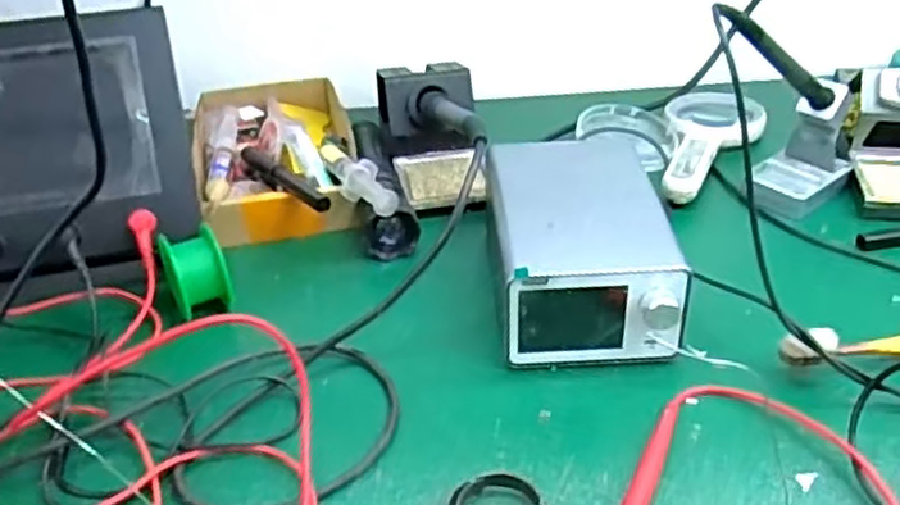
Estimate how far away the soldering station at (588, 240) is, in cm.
52.9
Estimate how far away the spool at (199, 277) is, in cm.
52.3
